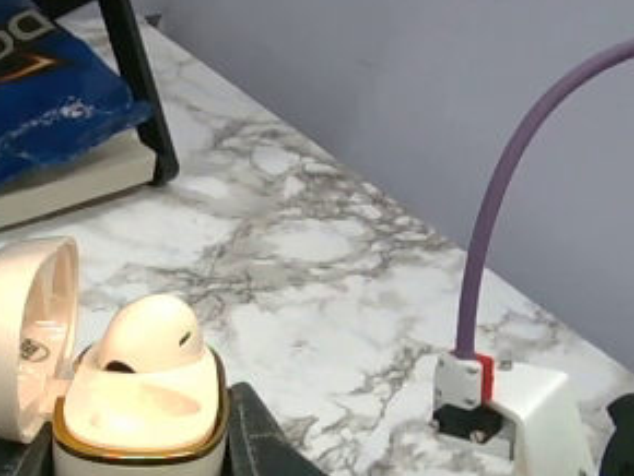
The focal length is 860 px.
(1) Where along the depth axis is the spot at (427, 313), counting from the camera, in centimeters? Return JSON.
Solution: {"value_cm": 67.6}
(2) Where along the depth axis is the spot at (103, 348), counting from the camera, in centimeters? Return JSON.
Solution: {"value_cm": 12.4}
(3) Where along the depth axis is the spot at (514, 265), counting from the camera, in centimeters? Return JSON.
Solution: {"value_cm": 80.9}
